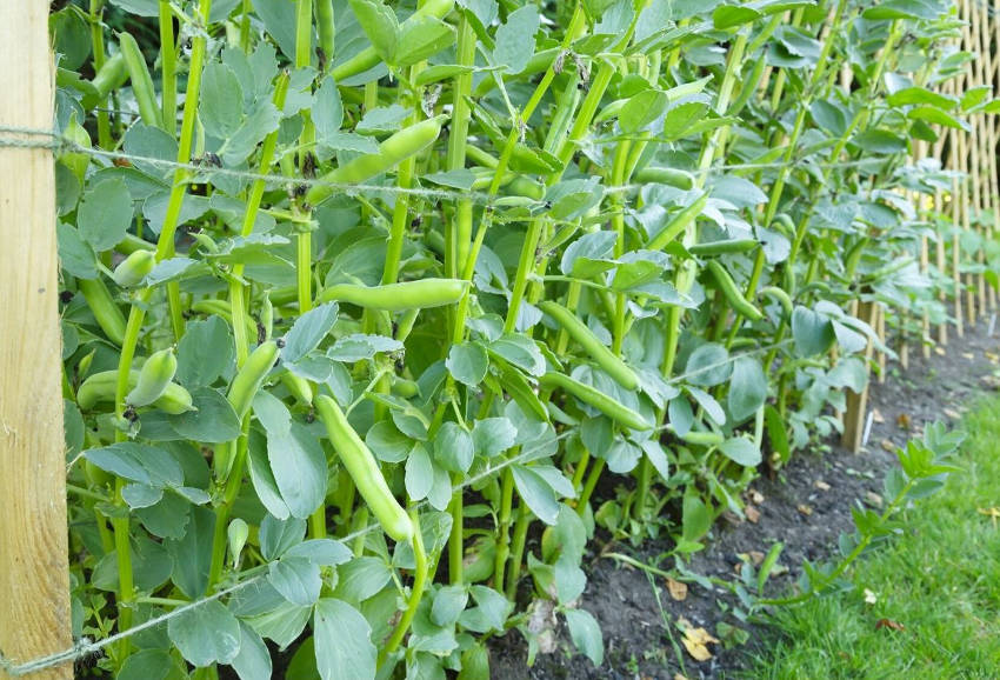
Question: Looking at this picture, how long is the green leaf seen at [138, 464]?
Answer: 0.081 m or so.

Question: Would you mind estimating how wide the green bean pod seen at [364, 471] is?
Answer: Somewhere near 0.025 m.

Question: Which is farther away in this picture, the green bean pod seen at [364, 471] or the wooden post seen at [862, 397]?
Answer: The wooden post.

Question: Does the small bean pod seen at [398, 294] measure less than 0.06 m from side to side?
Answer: Yes.

